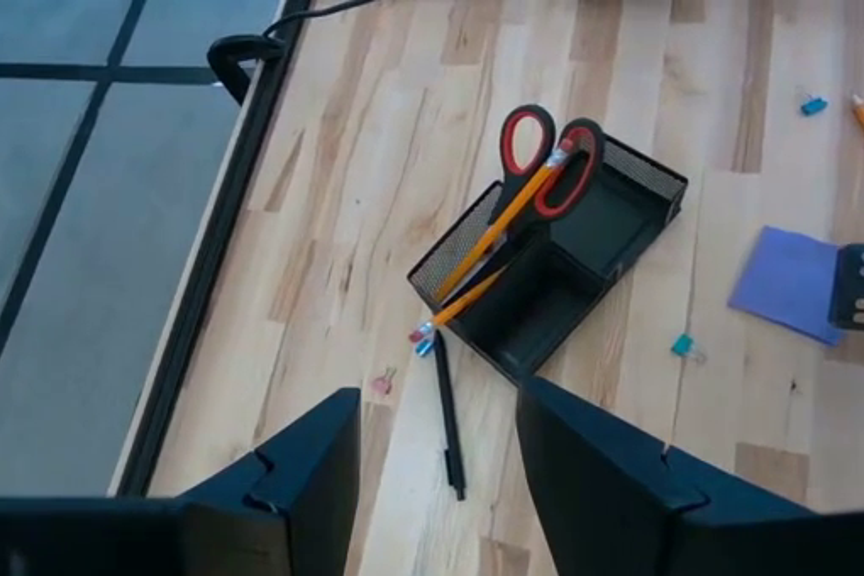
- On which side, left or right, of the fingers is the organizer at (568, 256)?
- right
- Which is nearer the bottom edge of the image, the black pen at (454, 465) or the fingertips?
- the black pen at (454, 465)
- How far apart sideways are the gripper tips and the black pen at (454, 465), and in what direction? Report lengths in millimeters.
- right: 40 millimeters
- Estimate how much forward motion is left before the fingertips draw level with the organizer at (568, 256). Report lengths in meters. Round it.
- 0.33 meters
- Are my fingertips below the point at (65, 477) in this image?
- no
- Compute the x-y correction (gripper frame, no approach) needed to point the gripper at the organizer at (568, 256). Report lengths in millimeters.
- right: 130 millimeters / down: 55 millimeters
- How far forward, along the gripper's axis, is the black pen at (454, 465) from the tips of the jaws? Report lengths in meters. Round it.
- 0.29 meters
